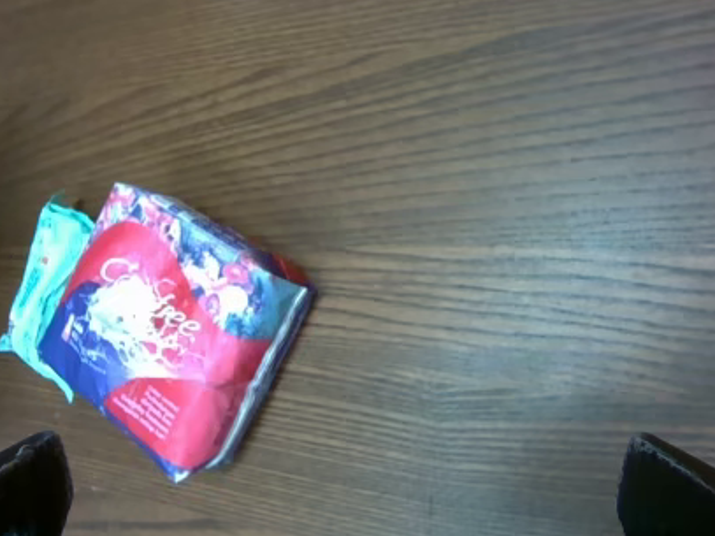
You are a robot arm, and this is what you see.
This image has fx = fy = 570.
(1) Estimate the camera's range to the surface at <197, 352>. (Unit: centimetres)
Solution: 29.0 cm
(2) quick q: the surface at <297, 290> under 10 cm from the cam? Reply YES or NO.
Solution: NO
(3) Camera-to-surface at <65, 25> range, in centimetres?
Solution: 45.1 cm
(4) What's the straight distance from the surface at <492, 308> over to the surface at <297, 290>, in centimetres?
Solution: 10.4 cm
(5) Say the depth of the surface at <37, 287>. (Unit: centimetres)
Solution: 38.0 cm
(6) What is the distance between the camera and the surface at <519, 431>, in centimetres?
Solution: 28.6 cm
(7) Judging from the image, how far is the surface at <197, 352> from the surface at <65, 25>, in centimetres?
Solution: 32.9 cm
